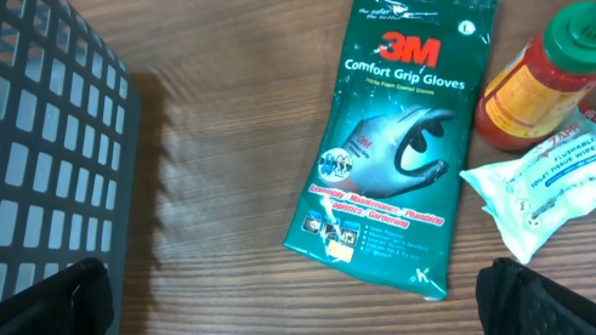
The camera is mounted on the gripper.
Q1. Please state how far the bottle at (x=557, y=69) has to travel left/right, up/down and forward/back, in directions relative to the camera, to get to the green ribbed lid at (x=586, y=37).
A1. 0.4 centimetres to the right, then 1.4 centimetres up, then 1.9 centimetres back.

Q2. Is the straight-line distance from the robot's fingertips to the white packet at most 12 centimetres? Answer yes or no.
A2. No.

